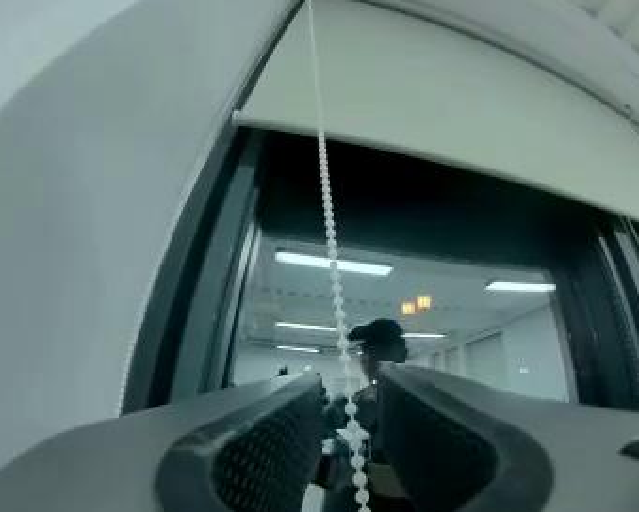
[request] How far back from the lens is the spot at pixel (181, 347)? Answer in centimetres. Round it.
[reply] 30 centimetres
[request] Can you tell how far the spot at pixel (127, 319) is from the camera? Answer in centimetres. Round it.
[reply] 24 centimetres
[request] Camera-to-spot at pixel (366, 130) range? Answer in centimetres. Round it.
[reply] 41 centimetres
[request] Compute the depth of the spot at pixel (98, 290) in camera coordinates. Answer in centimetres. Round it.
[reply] 20 centimetres
